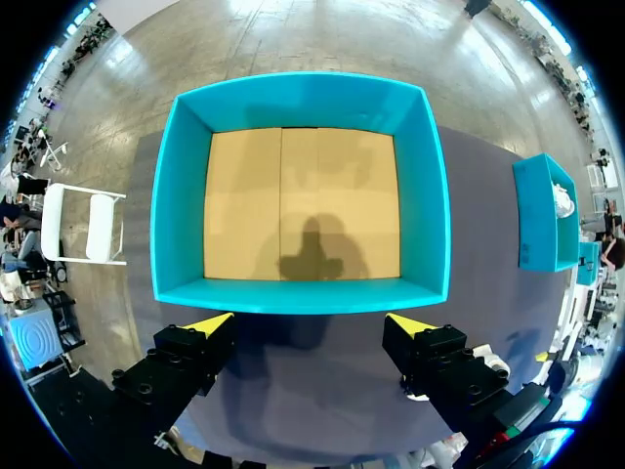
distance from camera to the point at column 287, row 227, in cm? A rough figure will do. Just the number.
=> 34
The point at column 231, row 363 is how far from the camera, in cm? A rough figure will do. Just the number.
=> 34
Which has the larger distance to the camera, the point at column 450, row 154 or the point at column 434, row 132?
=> point at column 450, row 154
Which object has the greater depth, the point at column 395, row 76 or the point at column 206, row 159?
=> point at column 395, row 76
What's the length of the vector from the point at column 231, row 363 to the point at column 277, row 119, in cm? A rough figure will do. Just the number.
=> 48
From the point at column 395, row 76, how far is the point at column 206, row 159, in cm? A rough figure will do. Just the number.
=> 158
